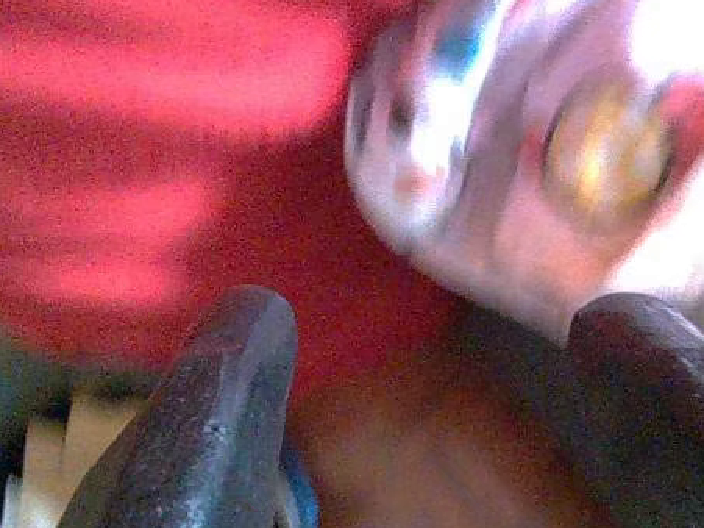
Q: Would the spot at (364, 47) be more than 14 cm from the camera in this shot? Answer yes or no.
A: yes
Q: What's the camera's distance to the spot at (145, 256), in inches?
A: 13.9 in
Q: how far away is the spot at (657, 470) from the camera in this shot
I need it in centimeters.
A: 7.2 cm
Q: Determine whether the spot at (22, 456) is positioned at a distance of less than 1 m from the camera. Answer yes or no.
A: yes
